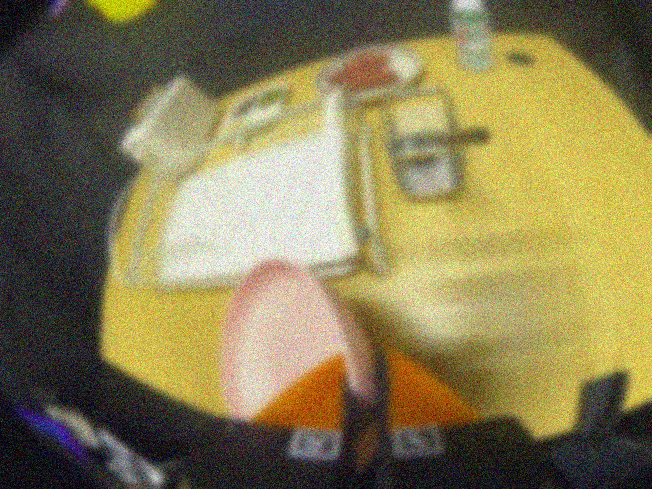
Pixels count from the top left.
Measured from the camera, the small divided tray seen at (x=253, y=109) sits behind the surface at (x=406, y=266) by 25.7 centimeters.
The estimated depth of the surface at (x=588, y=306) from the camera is 17.5 centimeters.
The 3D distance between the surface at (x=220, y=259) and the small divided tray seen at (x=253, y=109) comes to 38.1 centimeters.
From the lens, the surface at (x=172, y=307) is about 44.1 centimeters away.
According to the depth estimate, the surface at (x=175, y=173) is 53.6 centimeters from the camera.
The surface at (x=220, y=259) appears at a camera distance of 40.3 centimeters.
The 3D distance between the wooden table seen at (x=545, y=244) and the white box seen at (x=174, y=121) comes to 67.0 centimeters.
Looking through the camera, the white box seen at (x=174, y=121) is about 49.4 centimeters away.
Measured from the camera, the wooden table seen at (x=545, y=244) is 22.2 centimeters away.
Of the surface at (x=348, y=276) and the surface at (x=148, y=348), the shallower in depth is the surface at (x=348, y=276).
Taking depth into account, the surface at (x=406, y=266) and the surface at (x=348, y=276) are 6.4 centimeters apart.
